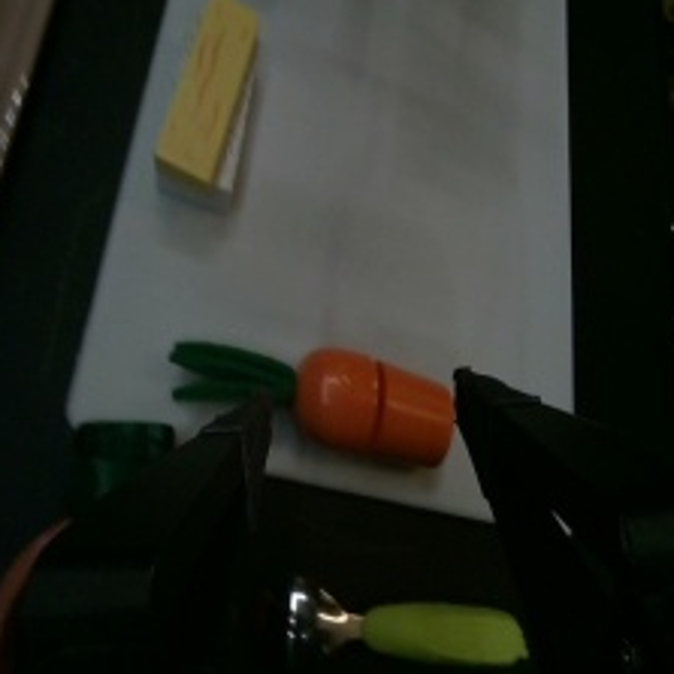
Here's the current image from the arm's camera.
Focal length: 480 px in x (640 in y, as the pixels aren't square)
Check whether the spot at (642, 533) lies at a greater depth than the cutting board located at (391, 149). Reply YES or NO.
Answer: NO
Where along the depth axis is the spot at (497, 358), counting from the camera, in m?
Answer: Close to 0.268 m.
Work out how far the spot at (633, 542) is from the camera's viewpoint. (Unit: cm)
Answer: The depth is 7.0 cm.
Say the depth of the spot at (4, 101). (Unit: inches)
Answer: 8.2 in from the camera.
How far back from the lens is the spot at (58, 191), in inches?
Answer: 8.5 in.
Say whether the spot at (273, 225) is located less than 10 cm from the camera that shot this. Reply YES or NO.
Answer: NO
